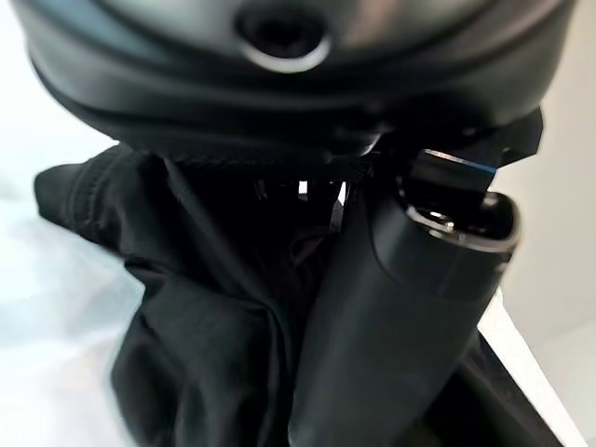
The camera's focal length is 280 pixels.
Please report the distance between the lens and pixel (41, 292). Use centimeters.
Somewhere near 10.5 cm.
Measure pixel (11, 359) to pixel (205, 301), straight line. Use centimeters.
~7.4 cm
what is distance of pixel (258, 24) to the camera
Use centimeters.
That's 4.3 cm.
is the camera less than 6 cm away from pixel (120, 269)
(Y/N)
N
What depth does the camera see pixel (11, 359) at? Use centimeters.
It's about 9.2 cm away.
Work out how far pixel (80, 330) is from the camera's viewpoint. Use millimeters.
It's roughly 103 mm from the lens.
